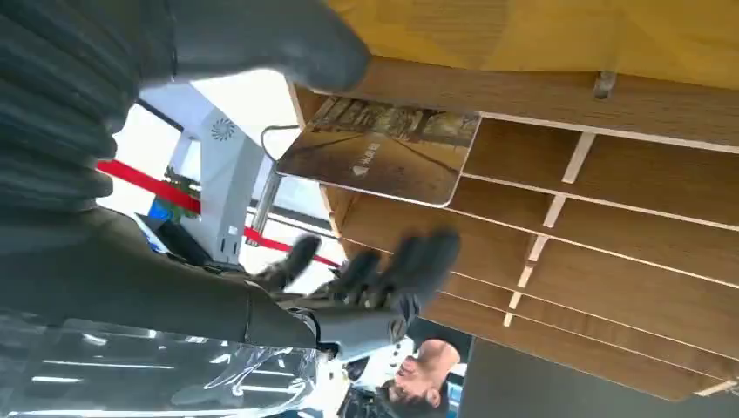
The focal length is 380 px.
Q1. Quick check: how far is the point at column 241, row 218 from the point at column 444, row 319?
(a) 130.4 cm (b) 248.7 cm
A1. (a) 130.4 cm

Q2. Tell me the distance from the viewpoint to the point at column 475, row 113.
(a) 38.8 cm (b) 6.4 cm (c) 11.7 cm (d) 21.3 cm
A2. (c) 11.7 cm

Q3. depth of the point at column 241, row 218
(a) 245.9 cm (b) 142.7 cm
A3. (b) 142.7 cm

Q4. Depth of the point at column 310, row 166 from the viewer?
(a) 6.7 cm (b) 11.3 cm
A4. (b) 11.3 cm

